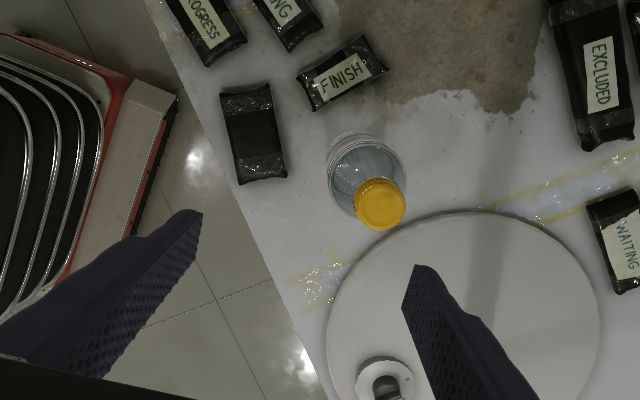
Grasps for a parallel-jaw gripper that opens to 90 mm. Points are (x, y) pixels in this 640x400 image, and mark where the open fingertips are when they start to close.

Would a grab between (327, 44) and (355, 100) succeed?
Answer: Yes

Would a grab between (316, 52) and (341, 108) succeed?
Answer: Yes

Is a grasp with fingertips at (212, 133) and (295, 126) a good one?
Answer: Yes

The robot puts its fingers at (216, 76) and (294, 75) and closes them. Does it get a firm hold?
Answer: No

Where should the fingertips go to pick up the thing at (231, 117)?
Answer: [[221, 140], [289, 128]]

